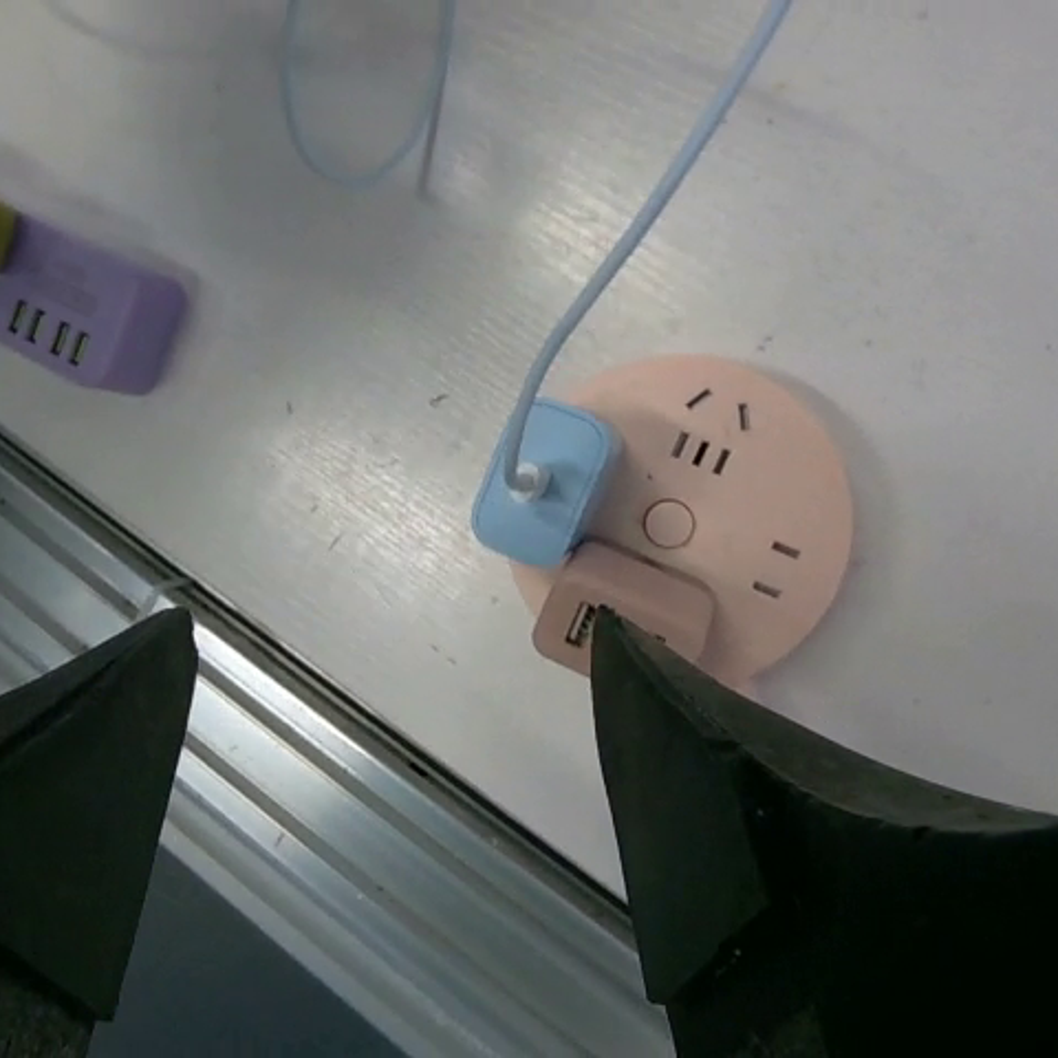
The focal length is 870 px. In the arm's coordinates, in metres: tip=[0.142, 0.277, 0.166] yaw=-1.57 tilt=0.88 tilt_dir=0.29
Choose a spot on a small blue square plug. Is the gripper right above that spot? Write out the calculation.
Small blue square plug: at (552, 497)
Spot straight below the gripper: (543, 567)
Offset right in the picture ≈ 0.011 m
Offset up in the picture ≈ 0.023 m
Picture right, in the arm's axes = (cos(yaw), sin(yaw)) = (cos(-1.57), sin(-1.57)) = (0.001, -1.000)
Picture up, in the arm's axes = (-sin(yaw), cos(yaw)) = (1.000, 0.001)
Move = offset right · picture right + offset up · picture up = 0.011 · (0.001, -1.000) + 0.023 · (1.000, 0.001) = (0.023, -0.011) m
New position = tip + move = (0.142, 0.277) + (0.023, -0.011) = (0.165, 0.266) m
Distance to move = √(0.023² + (-0.011)²) = 0.025 m
Lined up (within 0.02 m)? 0.025 ≥ 0.02, so no
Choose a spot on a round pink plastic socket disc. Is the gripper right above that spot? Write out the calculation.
Round pink plastic socket disc: at (732, 532)
Spot straight below the gripper: (543, 567)
Offset right in the picture ≈ 0.055 m
Offset up in the picture ≈ 0.012 m
Picture right, in the arm's axes = (cos(yaw), sin(yaw)) = (cos(-1.57), sin(-1.57)) = (0.001, -1.000)
Picture up, in the arm's axes = (-sin(yaw), cos(yaw)) = (1.000, 0.001)
Move = offset right · picture right + offset up · picture up = 0.055 · (0.001, -1.000) + 0.012 · (1.000, 0.001) = (0.012, -0.055) m
New position = tip + move = (0.142, 0.277) + (0.012, -0.055) = (0.154, 0.222) m
Distance to move = √(0.012² + (-0.055)²) = 0.056 m
Lined up (within 0.02 m)? 0.056 ≥ 0.02, so no
